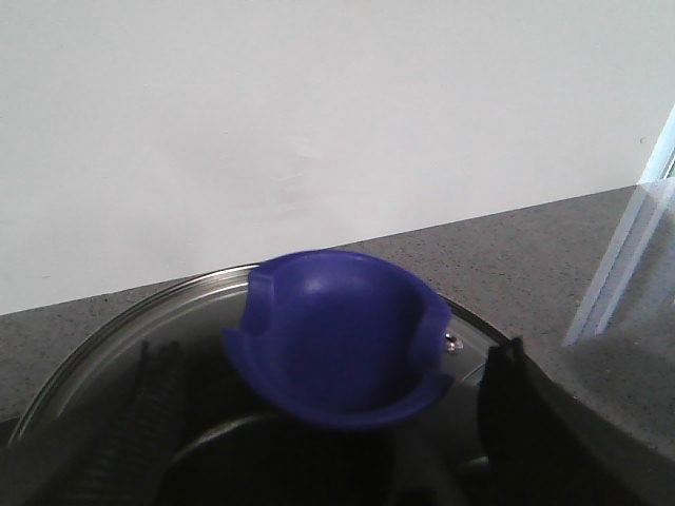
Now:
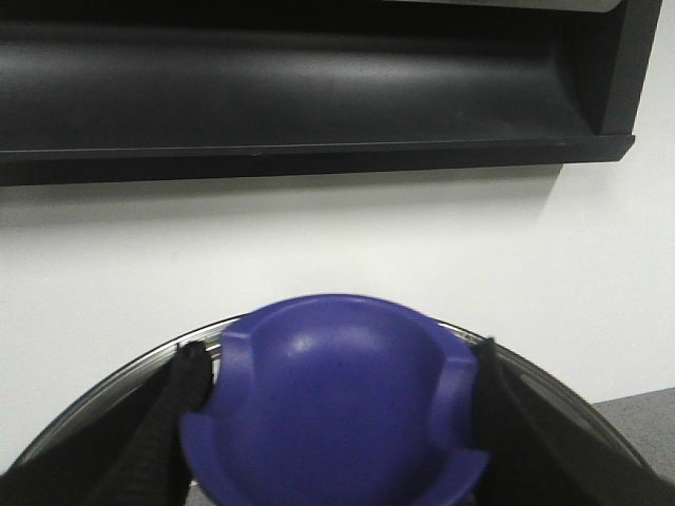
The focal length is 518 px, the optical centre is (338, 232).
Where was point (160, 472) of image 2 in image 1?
on the gripper
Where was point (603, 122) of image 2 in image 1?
out of view
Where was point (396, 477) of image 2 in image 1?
moved
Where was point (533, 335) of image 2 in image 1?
[399, 137]
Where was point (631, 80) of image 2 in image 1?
out of view
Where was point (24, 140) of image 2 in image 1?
out of view
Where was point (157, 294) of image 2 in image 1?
out of view
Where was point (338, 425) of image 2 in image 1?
moved
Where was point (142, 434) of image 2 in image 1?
on the gripper
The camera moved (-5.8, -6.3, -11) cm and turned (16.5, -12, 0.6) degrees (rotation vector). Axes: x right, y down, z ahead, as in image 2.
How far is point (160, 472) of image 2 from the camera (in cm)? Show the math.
Match in image 1: it moves with the camera, so can't triangulate
Depth by eye ≈ 8.2 cm
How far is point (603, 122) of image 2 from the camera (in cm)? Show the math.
Match in image 1: out of view, so can't triangulate
Depth by eye ≈ 42.7 cm
